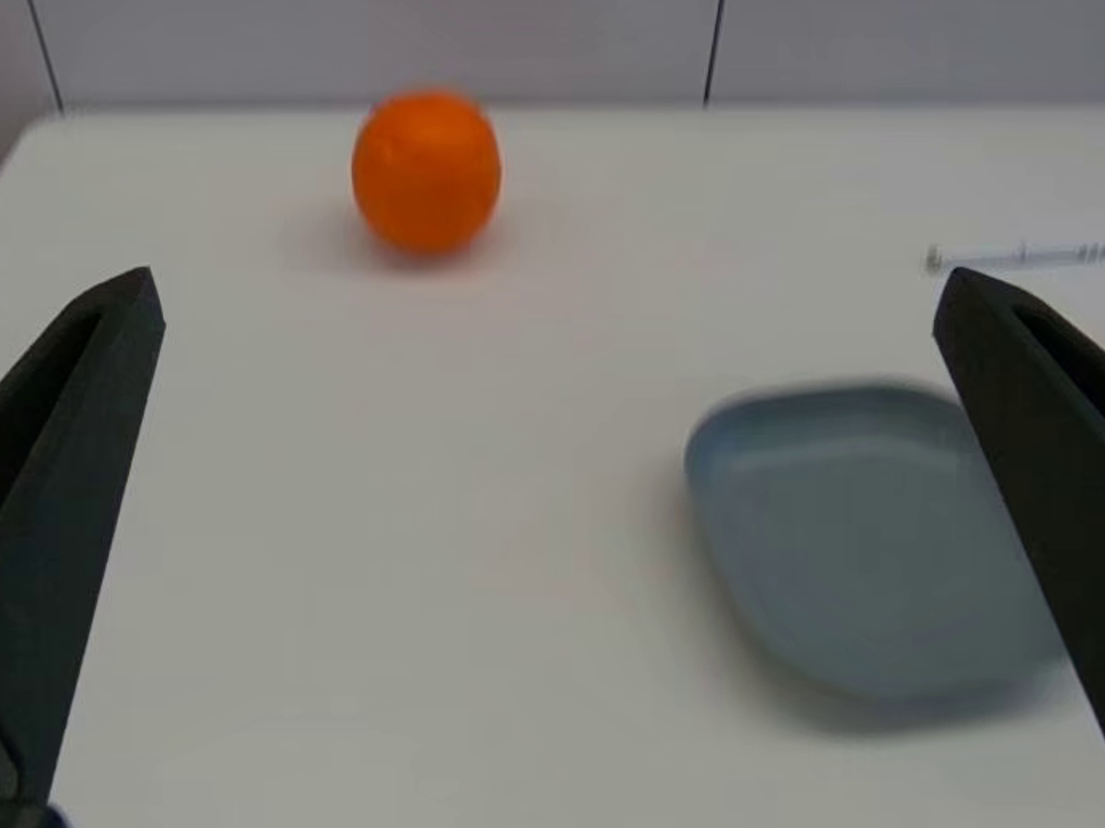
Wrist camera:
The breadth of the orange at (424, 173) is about 72 mm.
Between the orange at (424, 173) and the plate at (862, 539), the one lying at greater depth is the orange.
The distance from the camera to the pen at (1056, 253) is 520 mm.
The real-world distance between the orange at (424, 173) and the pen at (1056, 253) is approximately 322 mm.
